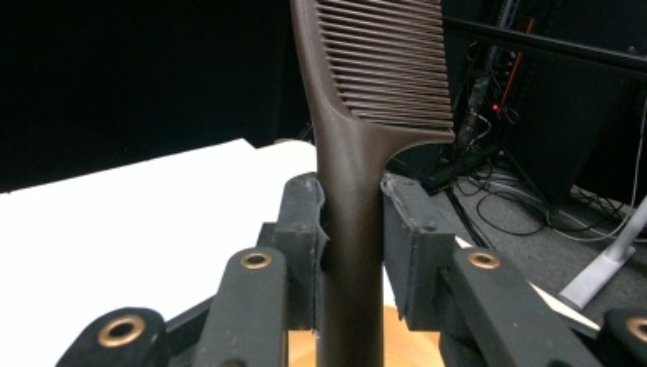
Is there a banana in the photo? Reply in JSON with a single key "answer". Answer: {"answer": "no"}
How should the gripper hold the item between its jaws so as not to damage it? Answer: Grip it firmly by its smooth handle and avoid pressing on the thin teeth.
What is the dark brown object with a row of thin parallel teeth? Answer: A comb
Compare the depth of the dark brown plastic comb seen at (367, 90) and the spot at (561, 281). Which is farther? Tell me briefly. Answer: It would be the spot at (561, 281).
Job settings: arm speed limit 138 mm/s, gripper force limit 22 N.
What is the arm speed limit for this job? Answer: The arm speed limit is 138 mm/s.
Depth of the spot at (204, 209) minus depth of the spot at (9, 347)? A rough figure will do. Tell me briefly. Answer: Roughly 13 centimetres farther from the camera.
